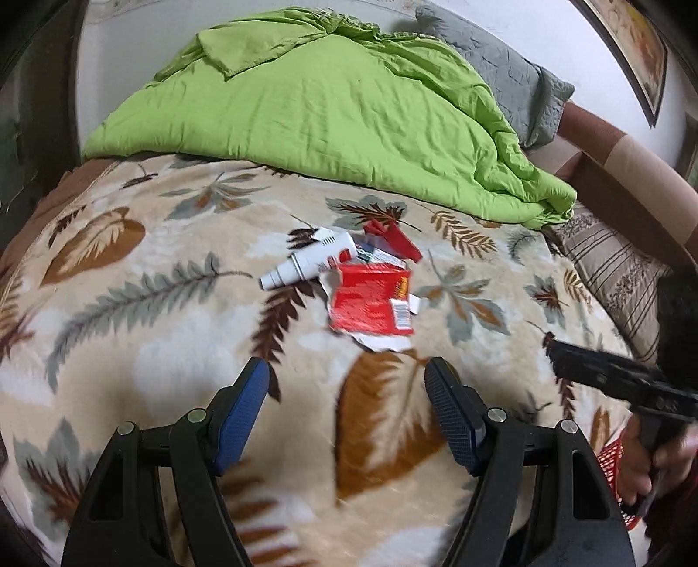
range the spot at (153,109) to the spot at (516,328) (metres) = 0.739
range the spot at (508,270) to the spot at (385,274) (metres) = 0.272
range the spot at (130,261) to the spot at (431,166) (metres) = 0.581
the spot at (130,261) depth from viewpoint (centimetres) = 22.7
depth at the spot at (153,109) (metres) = 0.328
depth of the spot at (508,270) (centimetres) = 39.9
